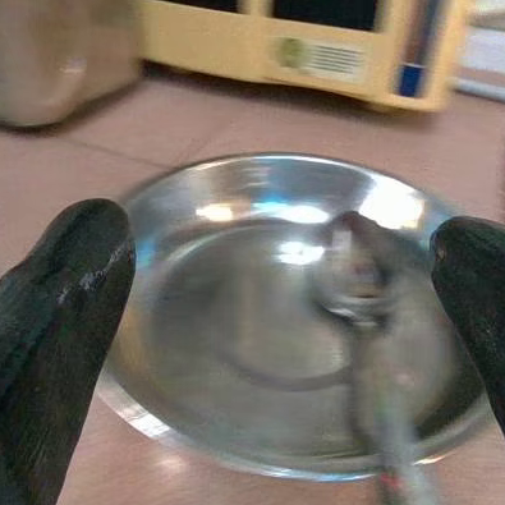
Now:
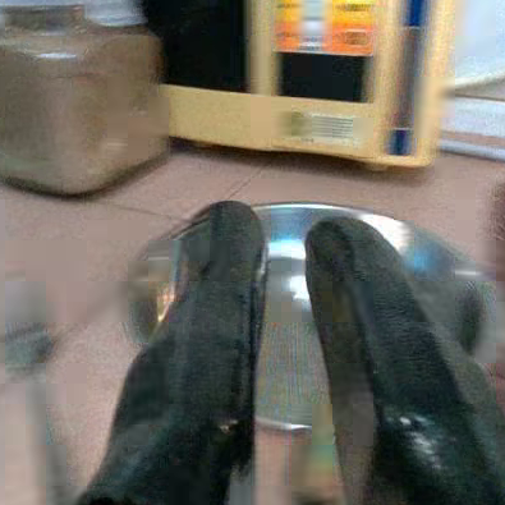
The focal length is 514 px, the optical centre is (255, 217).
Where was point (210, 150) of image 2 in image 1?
[191, 78]
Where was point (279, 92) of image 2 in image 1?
[273, 13]
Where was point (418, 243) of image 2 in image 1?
[428, 208]
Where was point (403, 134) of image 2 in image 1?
[415, 72]
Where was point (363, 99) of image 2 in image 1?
[371, 26]
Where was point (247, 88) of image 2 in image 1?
[236, 6]
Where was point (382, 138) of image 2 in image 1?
[390, 75]
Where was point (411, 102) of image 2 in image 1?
[428, 34]
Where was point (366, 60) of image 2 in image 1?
out of view
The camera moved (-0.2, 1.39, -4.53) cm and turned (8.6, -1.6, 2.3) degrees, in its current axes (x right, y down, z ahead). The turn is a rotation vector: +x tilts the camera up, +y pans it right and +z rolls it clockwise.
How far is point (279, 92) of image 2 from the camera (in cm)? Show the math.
In image 1: (273, 13)
Lens distortion: small
With the camera's turn undone = (273, 13) rotated by (-8.6, 1.6, -2.3) degrees = (280, 97)
Shift in y = 97 - 92 = 5 px, too small to triangulate
Depth by eye ≈ 37.1 cm
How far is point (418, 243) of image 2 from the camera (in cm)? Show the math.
In image 1: (428, 208)
Lens distortion: small
With the camera's turn undone = (428, 208) rotated by (-8.6, 1.6, -2.3) degrees = (447, 278)
Shift in y = 278 - 243 = 35 px
Pixels from centre = 278 - 217 = 61 px
Depth = (focal length × move down - pixels from centre × move ahead) / shift = (514 × 1.39 - 61 × (-4.53)) / 35 = (714.46 - (-276.33)) / 35 = 990.79 / 35 = 28.3 cm
